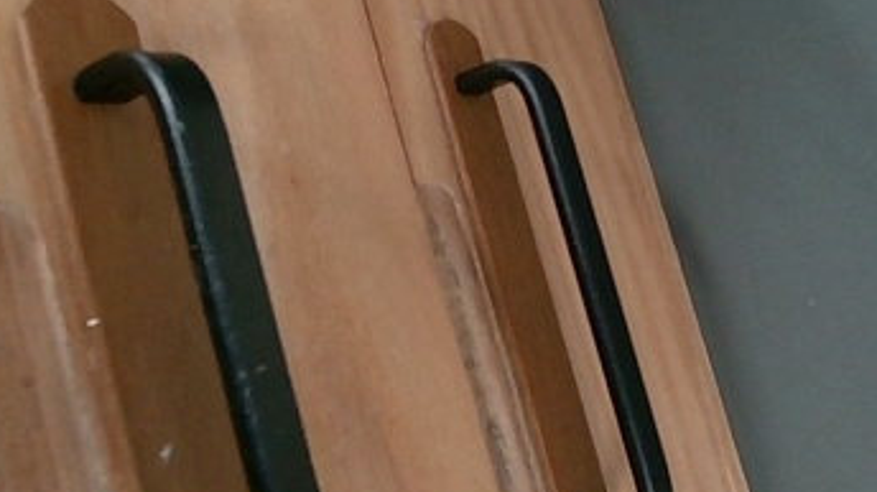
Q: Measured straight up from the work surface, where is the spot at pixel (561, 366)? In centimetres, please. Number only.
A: 12.3
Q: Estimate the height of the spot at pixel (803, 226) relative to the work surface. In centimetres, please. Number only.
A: 0.0
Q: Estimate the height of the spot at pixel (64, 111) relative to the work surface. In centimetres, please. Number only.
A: 28.4
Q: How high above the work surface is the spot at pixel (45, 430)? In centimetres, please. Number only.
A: 30.2
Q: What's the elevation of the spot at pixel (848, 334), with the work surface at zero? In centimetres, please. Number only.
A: 0.0
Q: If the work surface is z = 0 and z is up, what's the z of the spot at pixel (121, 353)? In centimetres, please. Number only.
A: 28.6
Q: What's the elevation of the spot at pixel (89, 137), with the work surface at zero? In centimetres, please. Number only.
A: 28.0
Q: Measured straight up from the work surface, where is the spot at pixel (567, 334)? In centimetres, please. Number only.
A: 11.4
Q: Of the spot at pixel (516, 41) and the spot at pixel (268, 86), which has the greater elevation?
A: spot at pixel (268, 86)
